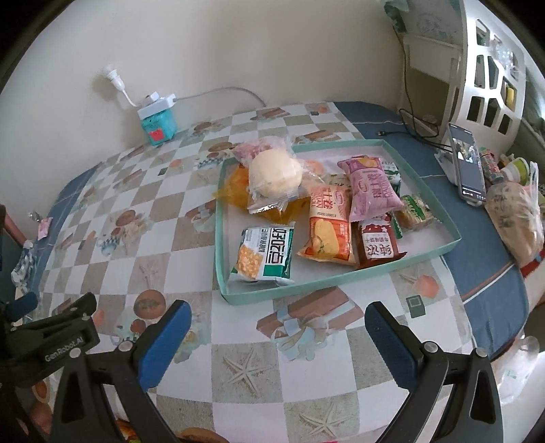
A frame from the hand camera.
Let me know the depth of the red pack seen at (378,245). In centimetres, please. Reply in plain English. The red pack seen at (378,245) has a depth from the camera of 20cm.
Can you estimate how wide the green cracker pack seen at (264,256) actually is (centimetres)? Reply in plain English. Edge to edge, the green cracker pack seen at (264,256) spans 5cm.
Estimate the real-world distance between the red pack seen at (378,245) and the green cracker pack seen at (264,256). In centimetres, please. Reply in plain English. Going straight from the red pack seen at (378,245) to the green cracker pack seen at (264,256) covers 12cm.
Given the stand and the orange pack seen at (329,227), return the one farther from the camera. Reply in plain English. Between the stand and the orange pack seen at (329,227), the greater distance from the camera belongs to the stand.
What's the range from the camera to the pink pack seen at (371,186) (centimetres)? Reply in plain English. In this image, the depth of the pink pack seen at (371,186) is roughly 21cm.
